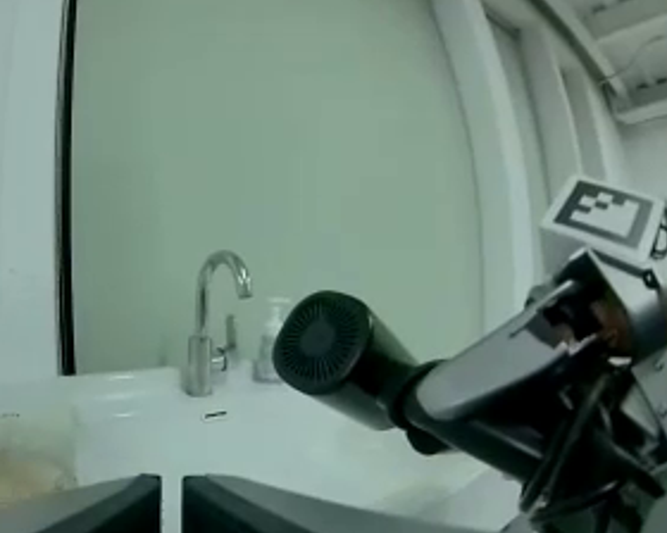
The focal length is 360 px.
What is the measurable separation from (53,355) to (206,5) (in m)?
1.040

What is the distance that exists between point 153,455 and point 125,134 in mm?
707

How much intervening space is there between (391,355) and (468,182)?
1534 mm

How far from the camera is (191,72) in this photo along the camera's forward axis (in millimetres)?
851

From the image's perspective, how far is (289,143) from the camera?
101.8cm

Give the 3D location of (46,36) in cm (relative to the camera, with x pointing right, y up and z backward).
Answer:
(-49.8, 48.4, -49.1)

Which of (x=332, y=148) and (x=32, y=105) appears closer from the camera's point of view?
(x=32, y=105)

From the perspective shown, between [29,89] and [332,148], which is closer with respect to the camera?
[29,89]

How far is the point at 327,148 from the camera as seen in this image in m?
1.107

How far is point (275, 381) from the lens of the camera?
0.685 metres

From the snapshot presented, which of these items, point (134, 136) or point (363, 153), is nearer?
point (134, 136)

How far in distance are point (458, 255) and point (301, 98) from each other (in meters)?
0.839

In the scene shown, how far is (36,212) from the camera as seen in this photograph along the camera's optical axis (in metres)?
0.466

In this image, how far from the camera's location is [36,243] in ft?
1.518

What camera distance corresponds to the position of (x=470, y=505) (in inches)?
14.01

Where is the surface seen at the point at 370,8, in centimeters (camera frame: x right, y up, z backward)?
(22.0, 101.2, -137.5)

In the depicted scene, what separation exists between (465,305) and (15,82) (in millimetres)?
1589

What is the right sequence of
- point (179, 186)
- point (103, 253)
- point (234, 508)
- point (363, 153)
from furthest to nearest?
1. point (363, 153)
2. point (179, 186)
3. point (103, 253)
4. point (234, 508)

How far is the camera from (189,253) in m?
0.795

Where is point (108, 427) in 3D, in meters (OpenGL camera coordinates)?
(-0.326, -0.252, -0.439)

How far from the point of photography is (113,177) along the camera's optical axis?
69.4 centimetres

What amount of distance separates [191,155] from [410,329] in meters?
0.892

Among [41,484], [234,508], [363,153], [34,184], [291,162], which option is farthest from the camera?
[363,153]
